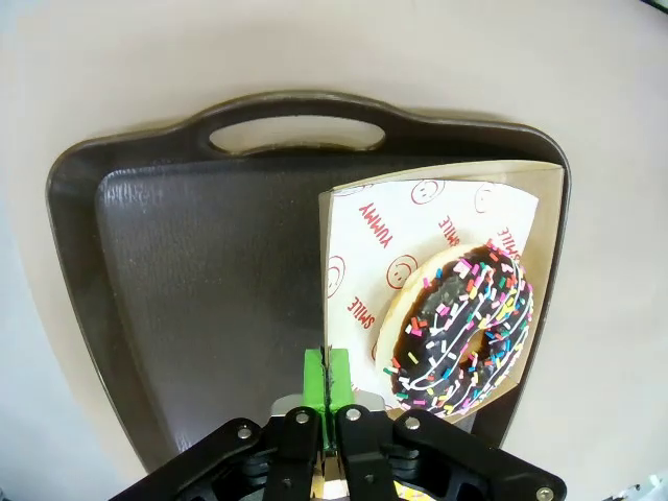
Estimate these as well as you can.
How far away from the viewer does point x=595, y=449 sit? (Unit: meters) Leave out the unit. 0.305
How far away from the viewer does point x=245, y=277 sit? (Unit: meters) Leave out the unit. 0.215
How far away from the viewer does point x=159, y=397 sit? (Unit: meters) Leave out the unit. 0.250
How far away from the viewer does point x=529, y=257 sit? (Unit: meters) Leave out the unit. 0.179
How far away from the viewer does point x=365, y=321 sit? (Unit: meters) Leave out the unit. 0.145
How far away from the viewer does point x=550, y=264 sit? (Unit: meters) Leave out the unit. 0.179
